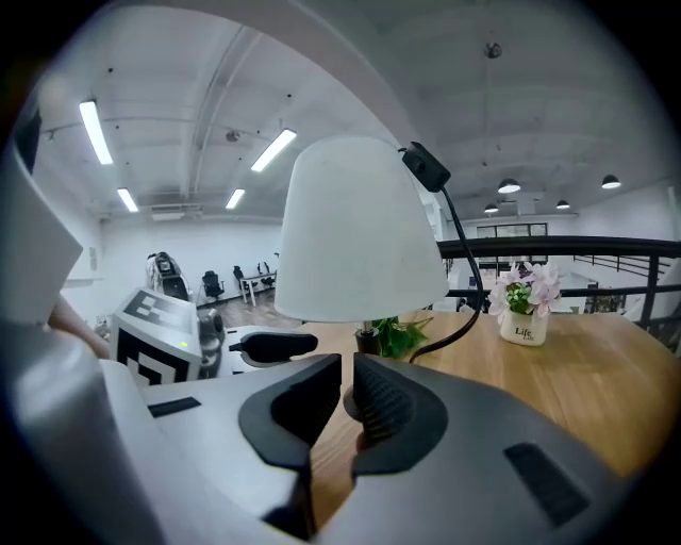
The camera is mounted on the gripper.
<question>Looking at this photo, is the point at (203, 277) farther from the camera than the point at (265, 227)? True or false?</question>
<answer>false</answer>
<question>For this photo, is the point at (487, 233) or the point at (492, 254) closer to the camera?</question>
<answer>the point at (492, 254)</answer>
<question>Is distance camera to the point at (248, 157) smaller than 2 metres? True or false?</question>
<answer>false</answer>
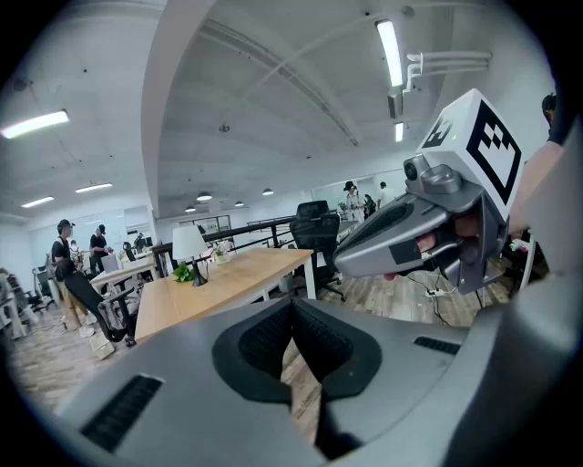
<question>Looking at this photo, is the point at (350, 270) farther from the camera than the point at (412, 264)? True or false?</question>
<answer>true</answer>
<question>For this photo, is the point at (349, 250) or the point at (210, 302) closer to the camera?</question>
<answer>the point at (349, 250)</answer>
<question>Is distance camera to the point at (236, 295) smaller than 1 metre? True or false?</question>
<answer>true</answer>
